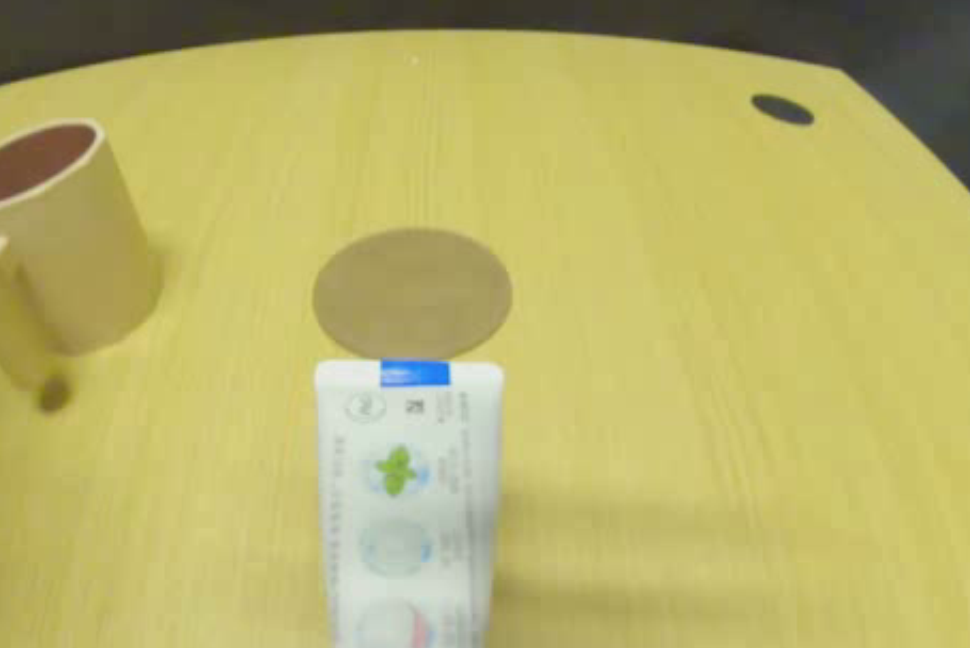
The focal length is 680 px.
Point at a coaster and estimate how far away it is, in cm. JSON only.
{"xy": [413, 291], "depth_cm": 31.5}
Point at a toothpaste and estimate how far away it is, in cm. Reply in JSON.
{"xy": [407, 580], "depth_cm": 11.6}
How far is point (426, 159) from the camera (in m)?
0.388
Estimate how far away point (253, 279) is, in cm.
32.4
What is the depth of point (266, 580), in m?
0.229
